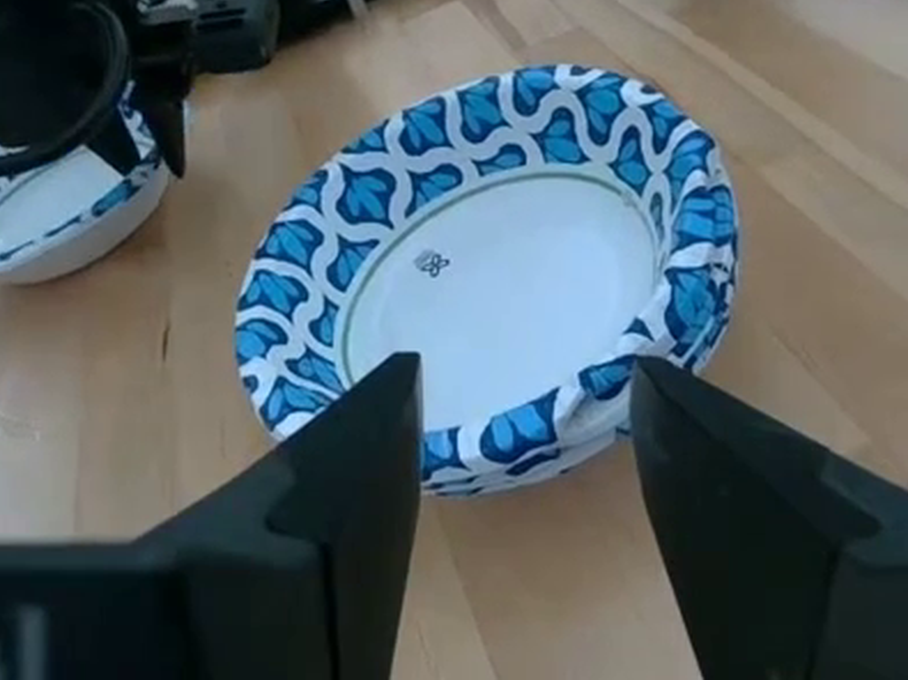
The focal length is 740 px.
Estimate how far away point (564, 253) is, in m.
0.304
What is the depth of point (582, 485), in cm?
25.5
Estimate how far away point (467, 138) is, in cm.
33.2
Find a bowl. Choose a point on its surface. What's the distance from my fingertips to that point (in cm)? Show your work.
Where the fingertips would meet: pixel (536, 393), depth ≈ 10.9 cm
Bowl: pixel (504, 242), depth ≈ 32.4 cm
Ahead = object depth - fingertip depth = 32.4 - 10.9 = 21.5 cm
Right of the fingertips ≈ 0.7 cm
Down from the fingertips ≈ -2.9 cm
Total distance = √(ahead² + right² + down²) = √(21.5² + 0.7² + (-2.9)²) = 21.7 cm
